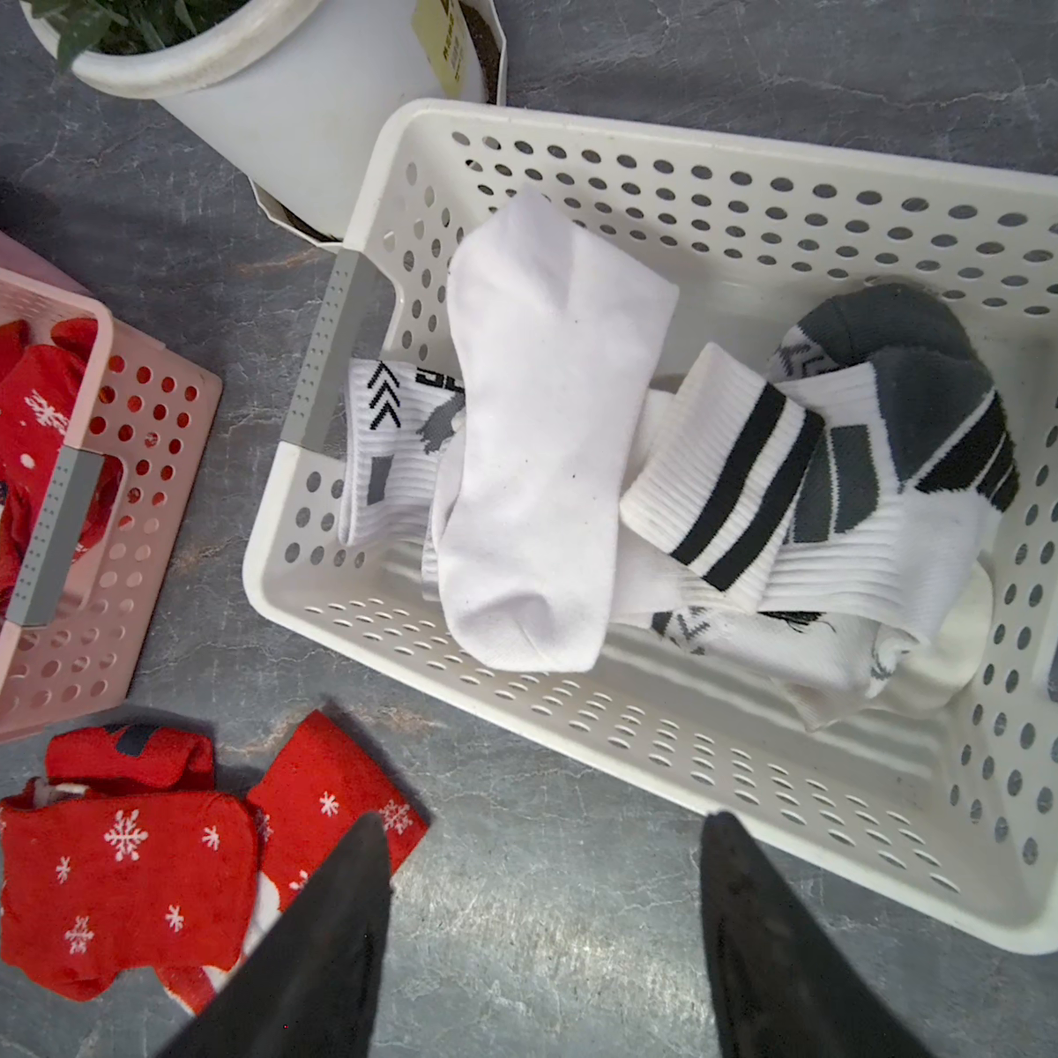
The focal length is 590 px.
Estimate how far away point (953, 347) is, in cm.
22.1
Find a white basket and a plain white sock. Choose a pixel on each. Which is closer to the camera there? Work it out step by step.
White basket: at (967, 809), depth ≈ 20.7 cm
Plain white sock: at (562, 310), depth ≈ 23.0 cm
Compare the depths: 20.7 < 23.0
Closer: white basket
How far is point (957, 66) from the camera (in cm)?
27.1
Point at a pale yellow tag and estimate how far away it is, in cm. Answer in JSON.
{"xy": [438, 41], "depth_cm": 26.3}
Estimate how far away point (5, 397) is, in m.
0.315
